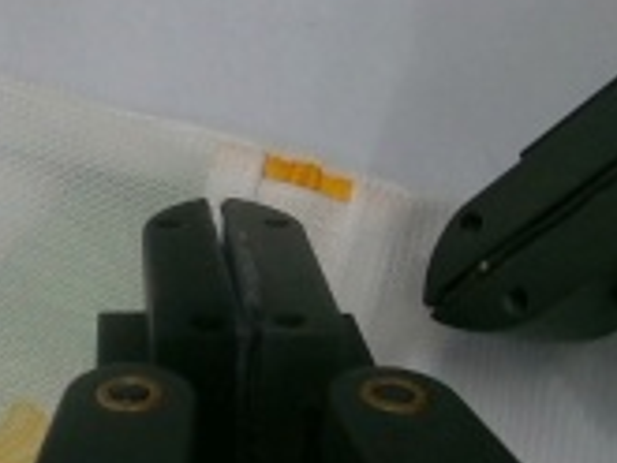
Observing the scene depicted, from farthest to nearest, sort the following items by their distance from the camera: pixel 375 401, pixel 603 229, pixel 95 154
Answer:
1. pixel 95 154
2. pixel 603 229
3. pixel 375 401

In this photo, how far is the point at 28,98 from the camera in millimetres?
124

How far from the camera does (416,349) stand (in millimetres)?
115

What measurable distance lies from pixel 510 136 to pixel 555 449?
0.155 feet

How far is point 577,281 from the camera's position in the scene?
99 mm

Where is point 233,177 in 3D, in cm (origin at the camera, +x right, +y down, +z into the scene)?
(-1.1, -0.8, 12.1)

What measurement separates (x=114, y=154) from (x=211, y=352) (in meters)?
0.059

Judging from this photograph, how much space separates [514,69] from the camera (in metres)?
0.137

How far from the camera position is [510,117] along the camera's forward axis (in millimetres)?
133

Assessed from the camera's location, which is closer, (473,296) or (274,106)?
(473,296)

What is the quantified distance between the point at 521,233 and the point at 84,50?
73 millimetres

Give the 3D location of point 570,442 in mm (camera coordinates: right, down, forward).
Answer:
(34, 28, 113)

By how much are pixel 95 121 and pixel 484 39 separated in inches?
2.49

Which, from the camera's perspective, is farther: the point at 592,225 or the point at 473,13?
the point at 473,13

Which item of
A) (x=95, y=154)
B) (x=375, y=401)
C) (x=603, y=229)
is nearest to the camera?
(x=375, y=401)

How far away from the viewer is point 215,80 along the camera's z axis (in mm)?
130

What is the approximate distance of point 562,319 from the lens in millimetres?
103

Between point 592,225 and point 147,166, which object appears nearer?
point 592,225

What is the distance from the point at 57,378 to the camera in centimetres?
10.6

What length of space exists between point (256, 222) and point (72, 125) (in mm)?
44

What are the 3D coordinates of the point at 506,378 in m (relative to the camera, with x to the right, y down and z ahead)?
(0.026, 0.020, 0.115)

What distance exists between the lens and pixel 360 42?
0.136 metres

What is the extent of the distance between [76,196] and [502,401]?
0.067 m
